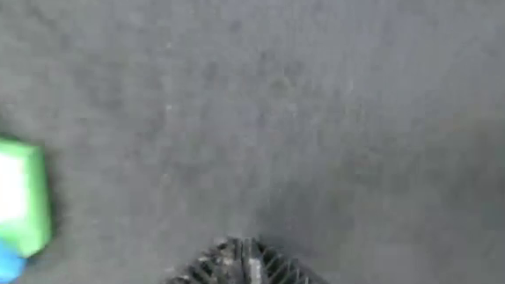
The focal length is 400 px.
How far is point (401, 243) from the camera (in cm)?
13.8
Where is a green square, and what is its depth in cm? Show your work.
Location: (16, 195)
Endpoints: (20, 141), (20, 256)
Span in the image = 256 - 141 = 115 px
Real span ≈ 3.8 cm
Distance from the camera = focal length * real span / span in the image = 400 * 3.8 / 115 = 13.2 cm
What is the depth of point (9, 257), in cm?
12.7
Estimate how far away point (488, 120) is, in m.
0.12
